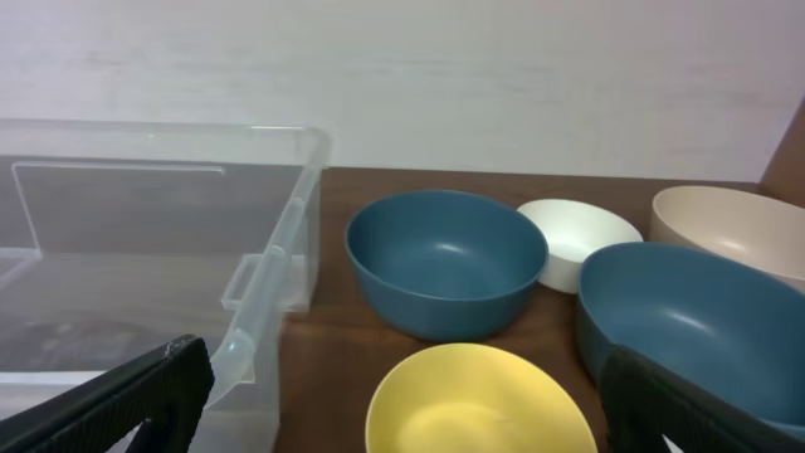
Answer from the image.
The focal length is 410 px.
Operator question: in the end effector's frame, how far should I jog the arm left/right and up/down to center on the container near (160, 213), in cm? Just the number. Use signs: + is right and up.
(-22.6, -7.7)
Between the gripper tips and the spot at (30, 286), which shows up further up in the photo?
The spot at (30, 286)
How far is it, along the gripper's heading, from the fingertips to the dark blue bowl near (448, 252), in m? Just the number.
0.288
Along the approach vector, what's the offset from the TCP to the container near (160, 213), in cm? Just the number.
27.7
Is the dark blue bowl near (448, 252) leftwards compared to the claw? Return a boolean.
False
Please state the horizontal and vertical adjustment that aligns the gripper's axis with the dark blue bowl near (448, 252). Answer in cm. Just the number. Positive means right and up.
(4.7, -12.3)
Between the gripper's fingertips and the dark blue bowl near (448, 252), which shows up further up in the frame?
The dark blue bowl near (448, 252)
